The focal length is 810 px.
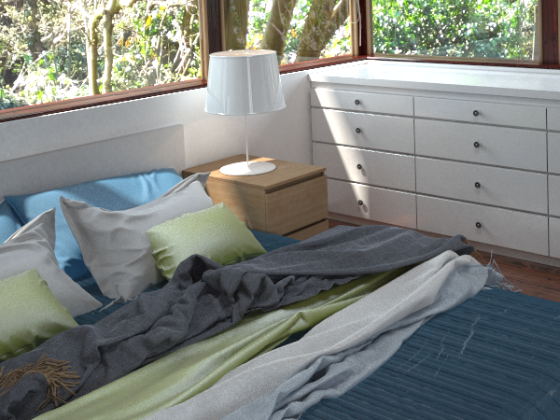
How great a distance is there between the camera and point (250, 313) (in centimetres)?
288

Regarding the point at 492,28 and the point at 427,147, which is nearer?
the point at 427,147

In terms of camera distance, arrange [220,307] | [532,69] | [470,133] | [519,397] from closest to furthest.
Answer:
1. [519,397]
2. [220,307]
3. [470,133]
4. [532,69]

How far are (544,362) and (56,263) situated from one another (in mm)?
1764

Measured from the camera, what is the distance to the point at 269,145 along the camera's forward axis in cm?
472

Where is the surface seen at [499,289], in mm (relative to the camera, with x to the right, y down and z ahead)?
(813, 292, 3089)

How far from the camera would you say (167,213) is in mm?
3466

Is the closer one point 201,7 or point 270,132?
point 201,7

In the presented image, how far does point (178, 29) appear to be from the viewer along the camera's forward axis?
4.27 metres

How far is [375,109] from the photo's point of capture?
457 centimetres

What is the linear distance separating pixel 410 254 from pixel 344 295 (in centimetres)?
35

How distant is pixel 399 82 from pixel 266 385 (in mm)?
2406

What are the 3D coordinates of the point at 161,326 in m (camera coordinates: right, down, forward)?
(-0.36, 0.34, 2.69)

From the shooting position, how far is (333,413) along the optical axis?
2.36 metres

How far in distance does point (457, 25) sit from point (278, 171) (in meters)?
1.62

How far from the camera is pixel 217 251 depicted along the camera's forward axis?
3359 millimetres

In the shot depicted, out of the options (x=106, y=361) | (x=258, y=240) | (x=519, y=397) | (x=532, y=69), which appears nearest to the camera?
(x=519, y=397)

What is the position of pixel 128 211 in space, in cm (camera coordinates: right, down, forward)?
(-62, 0, 347)

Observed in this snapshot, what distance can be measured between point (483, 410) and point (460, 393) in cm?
11

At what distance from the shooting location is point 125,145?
155 inches

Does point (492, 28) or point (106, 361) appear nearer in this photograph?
point (106, 361)

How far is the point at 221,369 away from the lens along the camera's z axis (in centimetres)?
247

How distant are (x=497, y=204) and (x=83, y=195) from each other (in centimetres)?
202
